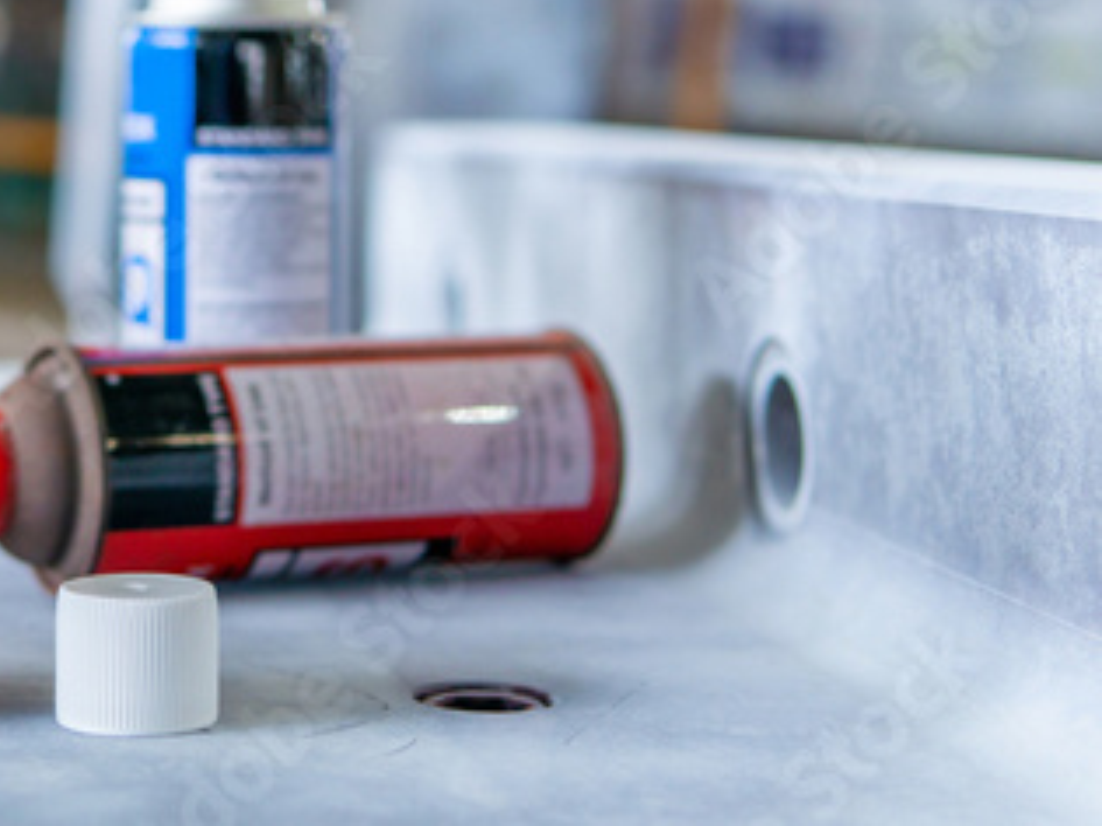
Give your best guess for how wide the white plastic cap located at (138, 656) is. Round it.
That'd be about 4 cm.

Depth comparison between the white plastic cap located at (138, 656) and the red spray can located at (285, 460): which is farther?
It would be the red spray can.

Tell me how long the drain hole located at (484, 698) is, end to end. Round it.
That's around 3 cm.

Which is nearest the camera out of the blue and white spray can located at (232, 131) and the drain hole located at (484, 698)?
Pretty sure it's the drain hole.

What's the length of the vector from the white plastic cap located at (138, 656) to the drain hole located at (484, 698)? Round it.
~9 cm

